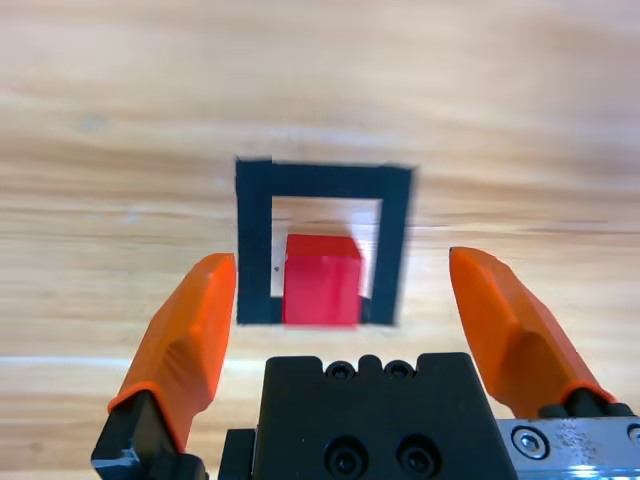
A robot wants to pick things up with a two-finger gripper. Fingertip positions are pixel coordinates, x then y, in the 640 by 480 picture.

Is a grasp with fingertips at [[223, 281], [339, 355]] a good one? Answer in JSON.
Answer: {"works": false, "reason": "slips"}

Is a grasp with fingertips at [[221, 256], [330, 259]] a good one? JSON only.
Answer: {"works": false, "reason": "finger_hits_object"}

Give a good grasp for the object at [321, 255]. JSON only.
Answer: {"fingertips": [[265, 272], [371, 275]]}

